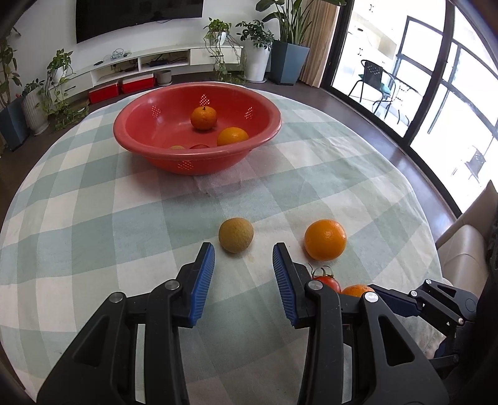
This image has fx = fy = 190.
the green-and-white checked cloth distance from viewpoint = 15.0 centimeters.
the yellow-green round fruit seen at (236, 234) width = 2.7 centimeters.
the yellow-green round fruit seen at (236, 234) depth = 14.3 centimeters.
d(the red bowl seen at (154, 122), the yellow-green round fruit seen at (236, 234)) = 20.6 centimeters.
